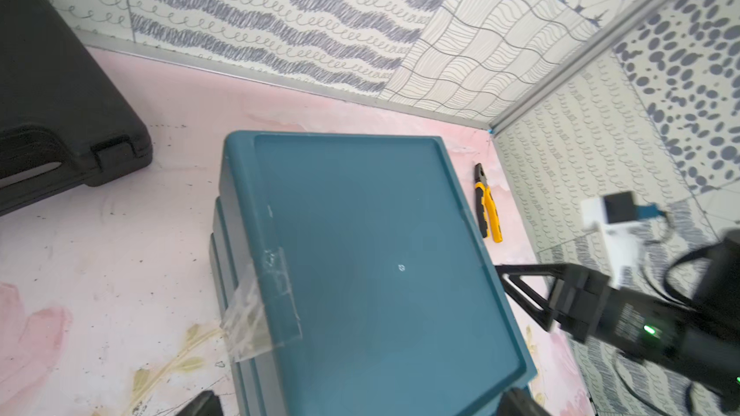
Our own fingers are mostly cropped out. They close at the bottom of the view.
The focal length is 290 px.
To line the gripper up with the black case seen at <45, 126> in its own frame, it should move 28.6 cm left and 5.5 cm up.
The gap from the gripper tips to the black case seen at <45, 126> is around 36.4 cm.
